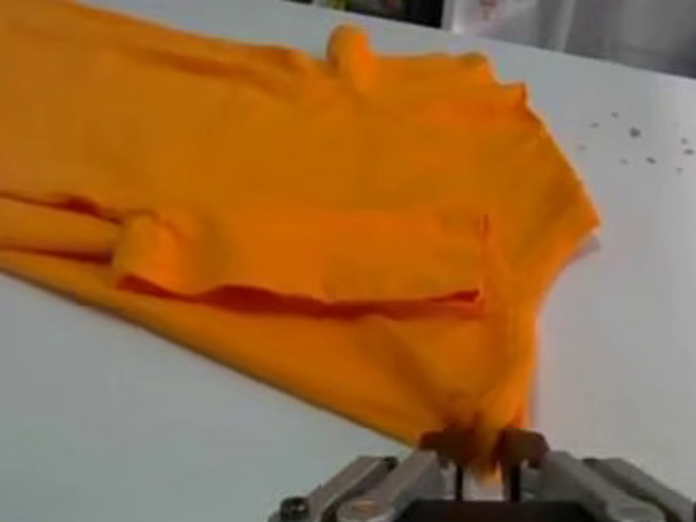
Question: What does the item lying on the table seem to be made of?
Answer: It seems to be made of soft fabric.

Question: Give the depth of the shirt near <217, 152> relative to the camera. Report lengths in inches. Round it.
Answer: The depth of the shirt near <217, 152> is 16 inches.

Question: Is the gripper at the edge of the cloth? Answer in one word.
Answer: Yes

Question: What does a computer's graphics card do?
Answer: It processes and produces the images that are shown on the screen.

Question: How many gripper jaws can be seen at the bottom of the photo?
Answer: Two jaws

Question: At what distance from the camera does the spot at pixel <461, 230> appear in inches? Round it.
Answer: Measured from the camera, the spot at pixel <461, 230> is 13 inches away.

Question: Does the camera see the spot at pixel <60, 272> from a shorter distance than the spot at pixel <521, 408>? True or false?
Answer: false

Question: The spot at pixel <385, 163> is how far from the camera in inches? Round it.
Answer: Measured from the camera, the spot at pixel <385, 163> is 16 inches away.

